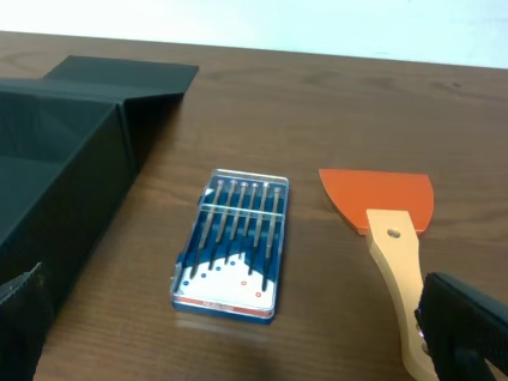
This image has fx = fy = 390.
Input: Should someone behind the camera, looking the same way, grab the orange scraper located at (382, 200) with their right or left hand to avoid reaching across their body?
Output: right
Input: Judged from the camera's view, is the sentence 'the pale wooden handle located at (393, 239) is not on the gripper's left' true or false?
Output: true
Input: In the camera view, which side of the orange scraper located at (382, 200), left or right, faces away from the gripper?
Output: right
